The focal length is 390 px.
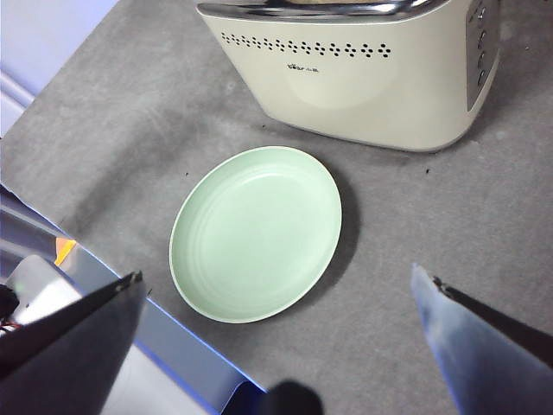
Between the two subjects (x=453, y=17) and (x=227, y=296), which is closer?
(x=453, y=17)

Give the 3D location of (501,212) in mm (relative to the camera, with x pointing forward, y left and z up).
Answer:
(337, -188, -5)

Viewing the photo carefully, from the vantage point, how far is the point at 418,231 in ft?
1.169

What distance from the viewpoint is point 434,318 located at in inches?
4.69

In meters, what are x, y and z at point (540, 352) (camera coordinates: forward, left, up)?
(0.083, -0.055, -0.031)

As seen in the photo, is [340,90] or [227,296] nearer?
[340,90]

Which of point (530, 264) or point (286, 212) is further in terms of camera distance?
point (286, 212)

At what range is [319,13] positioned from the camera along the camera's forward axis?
0.914 feet

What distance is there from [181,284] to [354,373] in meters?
0.193

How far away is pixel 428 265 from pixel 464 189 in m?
0.080

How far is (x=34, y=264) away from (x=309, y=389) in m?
0.422

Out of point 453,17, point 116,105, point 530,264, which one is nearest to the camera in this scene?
point 453,17

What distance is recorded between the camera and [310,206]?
39.8 centimetres

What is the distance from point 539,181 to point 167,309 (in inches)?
15.07

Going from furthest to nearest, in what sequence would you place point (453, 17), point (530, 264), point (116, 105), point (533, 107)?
1. point (116, 105)
2. point (533, 107)
3. point (530, 264)
4. point (453, 17)

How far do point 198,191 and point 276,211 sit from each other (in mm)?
102

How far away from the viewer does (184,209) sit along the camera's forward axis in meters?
0.448

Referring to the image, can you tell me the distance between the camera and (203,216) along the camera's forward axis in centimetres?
45.4

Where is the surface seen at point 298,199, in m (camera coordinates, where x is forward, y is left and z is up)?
(0.413, -0.016, 0.007)

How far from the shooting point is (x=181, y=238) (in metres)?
0.441

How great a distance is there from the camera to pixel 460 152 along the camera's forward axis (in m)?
0.375

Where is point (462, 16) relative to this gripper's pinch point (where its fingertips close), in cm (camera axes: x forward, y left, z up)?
(12.7, -12.0, 15.2)

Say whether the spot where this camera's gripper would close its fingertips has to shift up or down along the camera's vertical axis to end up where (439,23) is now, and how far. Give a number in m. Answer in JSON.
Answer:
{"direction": "up", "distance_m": 0.145}

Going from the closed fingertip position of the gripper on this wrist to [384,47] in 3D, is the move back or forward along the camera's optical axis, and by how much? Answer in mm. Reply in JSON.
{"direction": "forward", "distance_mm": 141}

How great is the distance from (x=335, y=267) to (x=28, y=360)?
31.2 cm

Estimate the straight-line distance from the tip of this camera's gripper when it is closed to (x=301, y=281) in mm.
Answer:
234

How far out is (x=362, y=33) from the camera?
272 millimetres
